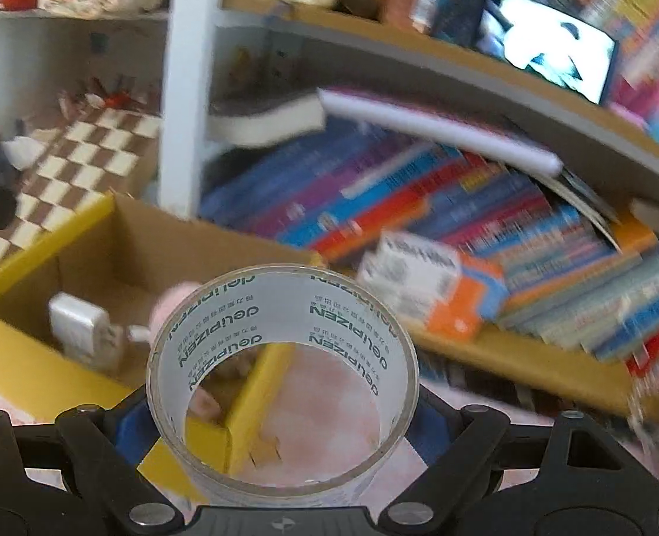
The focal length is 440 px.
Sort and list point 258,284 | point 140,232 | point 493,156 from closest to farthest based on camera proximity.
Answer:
point 258,284, point 493,156, point 140,232

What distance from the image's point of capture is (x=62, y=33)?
0.605 metres

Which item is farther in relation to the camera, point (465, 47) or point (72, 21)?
point (72, 21)

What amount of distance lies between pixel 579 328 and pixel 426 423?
1.635 ft

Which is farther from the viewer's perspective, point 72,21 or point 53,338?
point 72,21

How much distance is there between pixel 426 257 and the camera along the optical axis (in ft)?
1.488

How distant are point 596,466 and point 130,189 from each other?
0.507 metres

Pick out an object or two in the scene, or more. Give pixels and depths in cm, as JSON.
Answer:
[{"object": "white charger", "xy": [83, 322], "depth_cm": 32.9}, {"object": "yellow cardboard box", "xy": [18, 354], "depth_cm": 25.9}]

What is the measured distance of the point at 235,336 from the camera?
0.154m

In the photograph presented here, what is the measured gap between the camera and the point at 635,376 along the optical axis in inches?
19.53

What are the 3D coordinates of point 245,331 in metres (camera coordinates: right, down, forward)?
(-0.030, 0.023, 0.155)

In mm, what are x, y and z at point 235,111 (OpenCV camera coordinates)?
(-98, -170, 445)

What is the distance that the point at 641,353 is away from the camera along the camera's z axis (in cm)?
49.8

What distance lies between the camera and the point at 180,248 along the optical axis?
43.5 centimetres

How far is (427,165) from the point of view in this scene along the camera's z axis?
18.01 inches

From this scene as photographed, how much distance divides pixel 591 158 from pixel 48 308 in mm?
712

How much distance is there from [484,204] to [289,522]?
457mm

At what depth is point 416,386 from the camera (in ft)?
0.367
